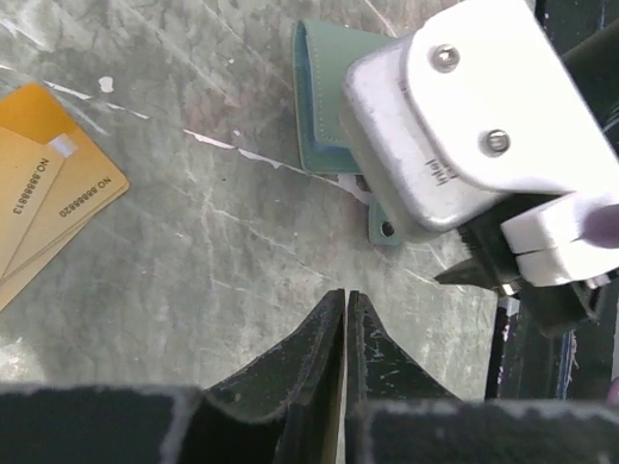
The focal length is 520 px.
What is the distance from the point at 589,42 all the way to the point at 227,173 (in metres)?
0.169

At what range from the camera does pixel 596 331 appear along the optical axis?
0.368 meters

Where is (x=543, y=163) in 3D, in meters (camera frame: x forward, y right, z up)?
(0.098, 0.047, 0.014)

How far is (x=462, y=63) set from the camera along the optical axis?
100 millimetres

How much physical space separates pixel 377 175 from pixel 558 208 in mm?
38

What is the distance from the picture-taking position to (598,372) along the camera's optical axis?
364 mm

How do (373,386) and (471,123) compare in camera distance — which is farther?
(471,123)

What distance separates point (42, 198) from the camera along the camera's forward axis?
0.224 metres

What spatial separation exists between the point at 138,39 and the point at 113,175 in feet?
0.214

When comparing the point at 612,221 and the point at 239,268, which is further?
the point at 239,268

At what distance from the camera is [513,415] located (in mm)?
32

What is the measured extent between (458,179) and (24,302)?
191 mm

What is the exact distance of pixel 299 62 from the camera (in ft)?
0.911

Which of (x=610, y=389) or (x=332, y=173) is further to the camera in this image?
(x=610, y=389)

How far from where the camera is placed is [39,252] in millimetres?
222

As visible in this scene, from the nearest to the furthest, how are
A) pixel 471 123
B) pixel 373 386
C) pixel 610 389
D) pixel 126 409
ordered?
pixel 126 409 → pixel 373 386 → pixel 471 123 → pixel 610 389

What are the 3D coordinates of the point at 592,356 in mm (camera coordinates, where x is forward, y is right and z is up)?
(362, 213, -94)

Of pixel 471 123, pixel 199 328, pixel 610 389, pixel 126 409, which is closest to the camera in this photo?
pixel 126 409

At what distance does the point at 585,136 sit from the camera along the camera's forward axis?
9.9 cm

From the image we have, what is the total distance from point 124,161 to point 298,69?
0.334 ft

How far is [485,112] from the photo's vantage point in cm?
9.9

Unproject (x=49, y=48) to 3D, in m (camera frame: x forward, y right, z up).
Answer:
(0.232, -0.109, 0.078)

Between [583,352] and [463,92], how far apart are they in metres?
0.332
